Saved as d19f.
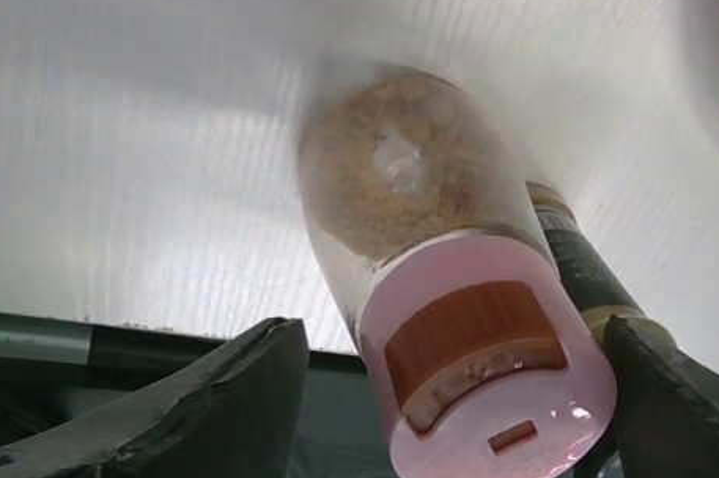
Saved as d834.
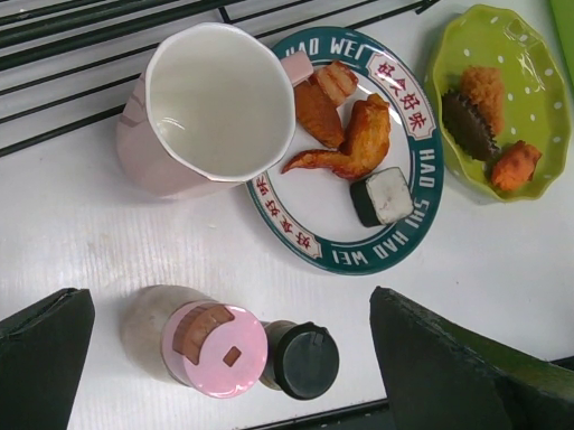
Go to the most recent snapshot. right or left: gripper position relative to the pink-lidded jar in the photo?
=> right
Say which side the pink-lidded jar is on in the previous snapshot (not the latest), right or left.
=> right
